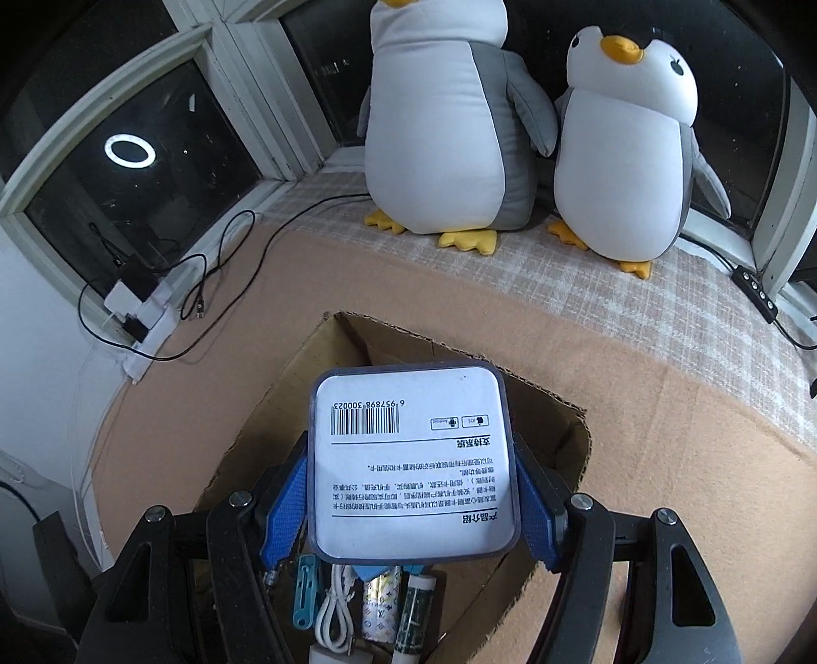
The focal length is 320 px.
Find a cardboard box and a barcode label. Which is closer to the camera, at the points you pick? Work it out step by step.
Cardboard box: pixel (475, 600), depth ≈ 13.8 cm
Barcode label: pixel (361, 420), depth ≈ 9.7 cm
Depths: 9.7 < 13.8
Answer: barcode label
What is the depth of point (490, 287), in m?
0.254
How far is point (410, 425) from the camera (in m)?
0.095
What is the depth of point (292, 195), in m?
0.456
